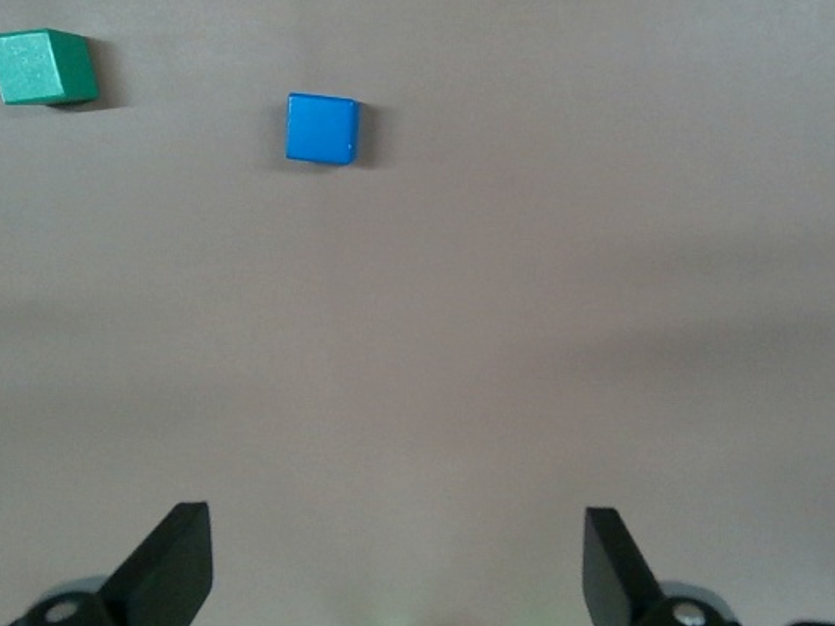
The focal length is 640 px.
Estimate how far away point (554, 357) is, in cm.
58.2
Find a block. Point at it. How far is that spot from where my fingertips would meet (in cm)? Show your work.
Where the fingertips would meet: at (404, 523), depth ≈ 16.4 cm
Block: at (41, 66), depth ≈ 46.2 cm
Ahead = object depth − fingertip depth = 46.2 − 16.4 = 29.8 cm
Right of the fingertips ≈ -28.6 cm
Down from the fingertips ≈ -22.5 cm
Straight-line distance = √(ahead² + right² + down²) = √(29.8² + (-28.6)² + (-22.5)²) = 47.0 cm
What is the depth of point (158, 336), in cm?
57.3
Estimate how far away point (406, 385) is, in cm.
58.7
